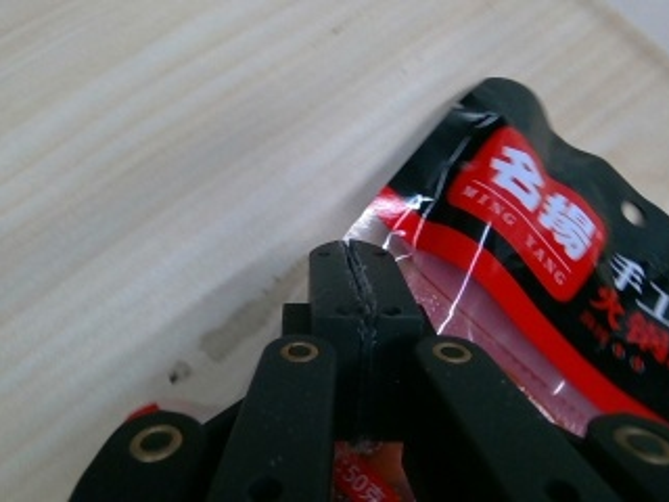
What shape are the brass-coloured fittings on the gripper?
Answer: Round, like rings
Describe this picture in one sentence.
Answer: A black two-jawed gripper is held over a pale wood-grain surface, next to a black and red plastic packet with a clear section and Chinese writing.
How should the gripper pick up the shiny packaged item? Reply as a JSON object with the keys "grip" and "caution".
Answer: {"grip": "Close the jaws gently on an edge of the packaging", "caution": "Avoid squeezing hard or puncturing the plastic"}
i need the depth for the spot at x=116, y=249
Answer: ~12.7cm
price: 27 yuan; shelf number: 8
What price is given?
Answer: 27 yuan
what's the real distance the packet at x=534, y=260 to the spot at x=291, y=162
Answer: ~7.3cm
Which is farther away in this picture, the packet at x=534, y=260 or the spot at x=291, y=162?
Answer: the spot at x=291, y=162
